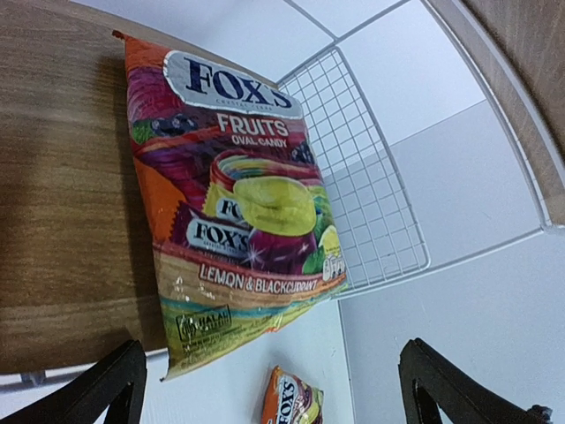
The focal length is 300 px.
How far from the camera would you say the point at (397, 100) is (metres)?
0.560 metres
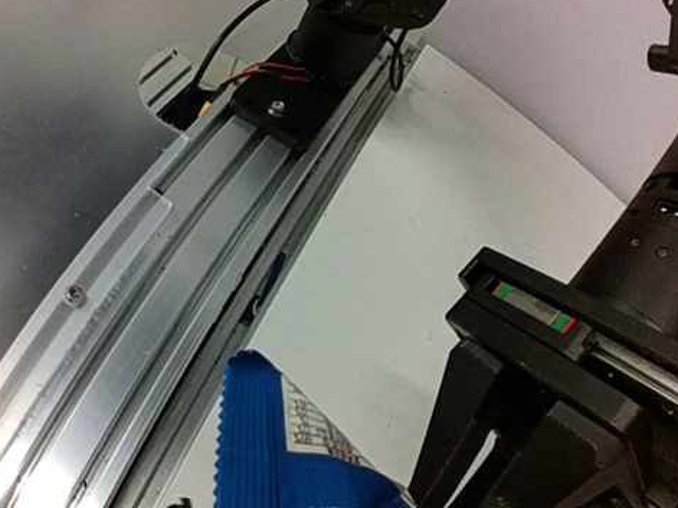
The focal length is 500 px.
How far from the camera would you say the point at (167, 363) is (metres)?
0.260 metres
